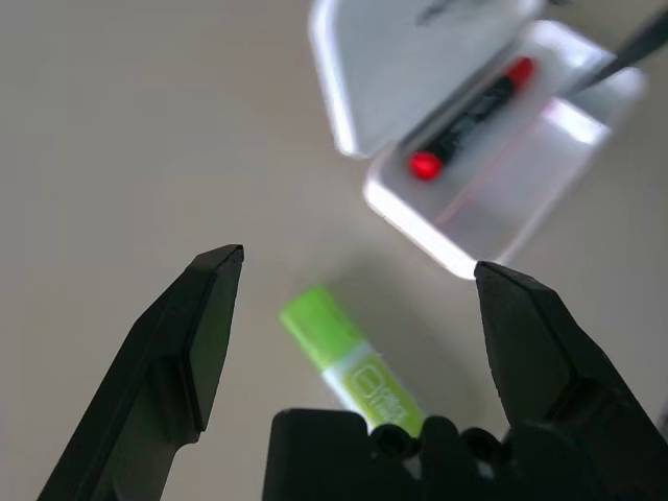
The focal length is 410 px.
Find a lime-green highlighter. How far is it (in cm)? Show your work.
Position in the image: (330, 339)
Edges: (331, 387), (376, 351)
Apparent span = √((376 − 331)² + (387 − 351)²) = 58 px
Real span ≈ 2.5 cm
Distance = focal length × real span / apparent span = 410 × 2.5 / 58 = 17.7 cm
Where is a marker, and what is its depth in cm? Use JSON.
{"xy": [428, 162], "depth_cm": 21.6}
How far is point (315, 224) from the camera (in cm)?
21.3
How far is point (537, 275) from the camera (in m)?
0.211
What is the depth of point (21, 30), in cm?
25.2
